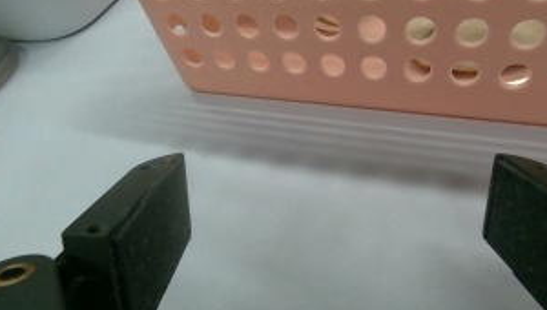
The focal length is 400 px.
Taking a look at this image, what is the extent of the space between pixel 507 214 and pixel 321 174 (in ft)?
0.222

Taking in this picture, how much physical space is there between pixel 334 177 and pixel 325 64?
0.136 feet

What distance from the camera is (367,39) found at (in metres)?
0.128

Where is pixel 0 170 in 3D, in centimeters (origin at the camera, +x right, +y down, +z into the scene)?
(-11.7, 0.7, 17.9)

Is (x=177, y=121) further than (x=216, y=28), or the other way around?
(x=177, y=121)

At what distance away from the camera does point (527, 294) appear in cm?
10.0

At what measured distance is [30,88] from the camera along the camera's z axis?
21.9cm

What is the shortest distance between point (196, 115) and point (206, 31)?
4.0cm

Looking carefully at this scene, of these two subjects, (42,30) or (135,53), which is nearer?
(135,53)

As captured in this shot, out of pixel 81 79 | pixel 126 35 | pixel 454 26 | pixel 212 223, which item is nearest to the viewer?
pixel 454 26

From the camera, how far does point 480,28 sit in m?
0.114

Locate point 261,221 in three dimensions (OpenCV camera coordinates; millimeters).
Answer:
(-4, 22, 133)

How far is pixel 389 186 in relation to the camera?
13.1 centimetres

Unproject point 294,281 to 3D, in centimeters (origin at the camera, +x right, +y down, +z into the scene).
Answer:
(0.6, 3.8, 11.7)

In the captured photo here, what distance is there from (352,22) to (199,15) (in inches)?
2.22

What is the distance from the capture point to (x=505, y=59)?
0.380ft

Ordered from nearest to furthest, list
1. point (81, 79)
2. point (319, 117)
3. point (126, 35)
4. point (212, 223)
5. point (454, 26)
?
point (454, 26), point (212, 223), point (319, 117), point (81, 79), point (126, 35)

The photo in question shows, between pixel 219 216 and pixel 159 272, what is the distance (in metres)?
0.057

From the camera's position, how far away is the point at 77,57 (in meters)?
0.232

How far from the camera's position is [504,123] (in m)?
0.137

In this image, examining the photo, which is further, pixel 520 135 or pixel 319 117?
pixel 319 117

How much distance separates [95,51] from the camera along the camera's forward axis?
23.2cm
